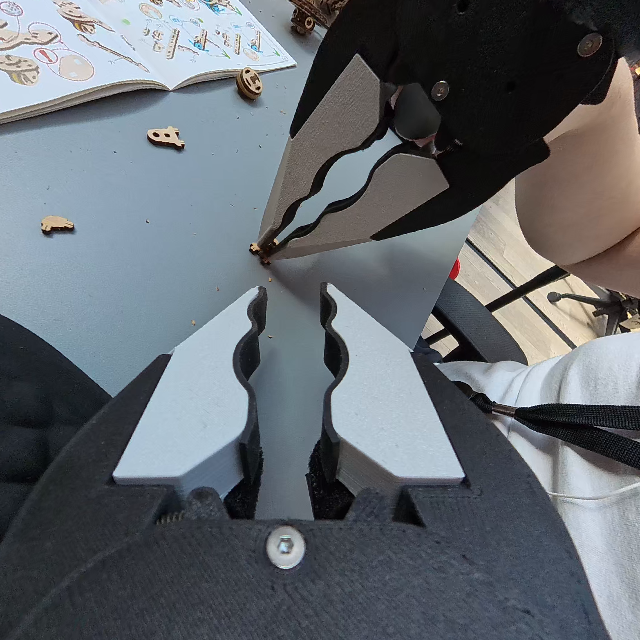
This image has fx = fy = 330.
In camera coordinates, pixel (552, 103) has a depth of 11.8cm.
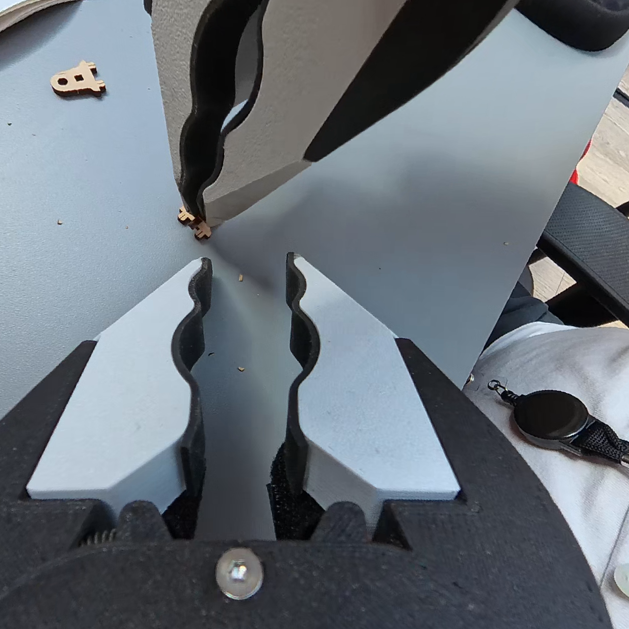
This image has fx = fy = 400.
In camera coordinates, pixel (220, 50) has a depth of 10.2cm.
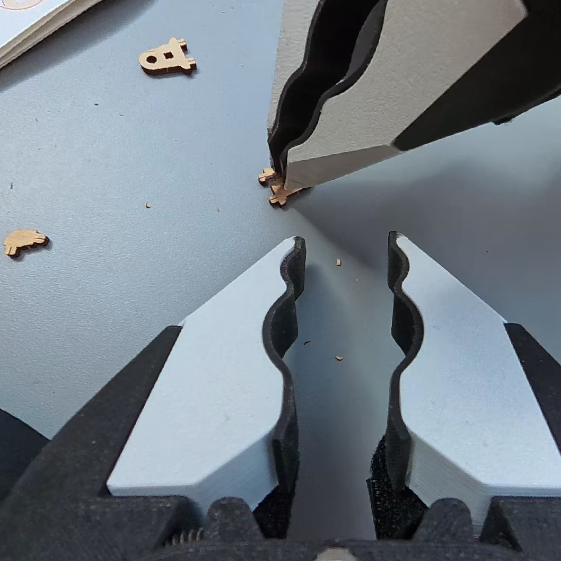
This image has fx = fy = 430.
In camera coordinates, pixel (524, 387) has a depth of 7.2cm.
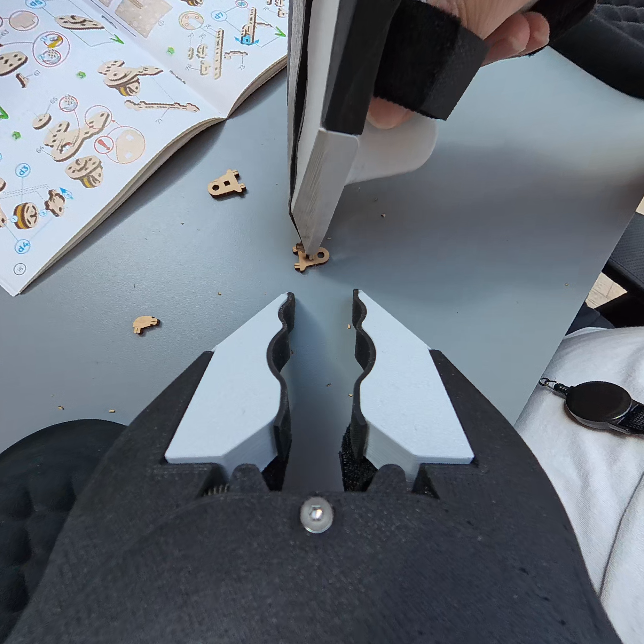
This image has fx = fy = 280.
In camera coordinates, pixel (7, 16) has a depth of 16.2cm.
